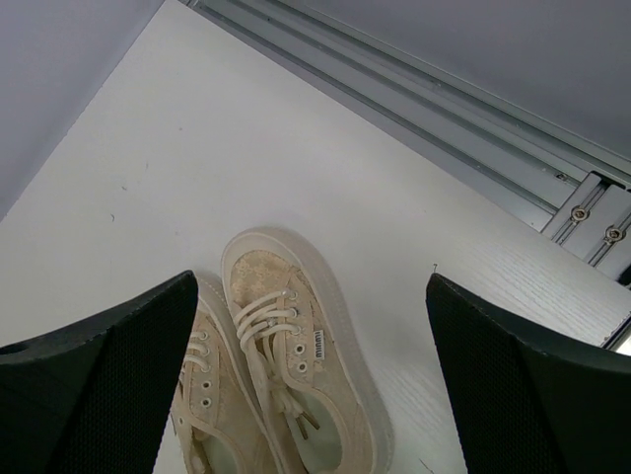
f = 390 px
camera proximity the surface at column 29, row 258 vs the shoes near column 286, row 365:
the shoes near column 286, row 365
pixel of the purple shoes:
not in frame
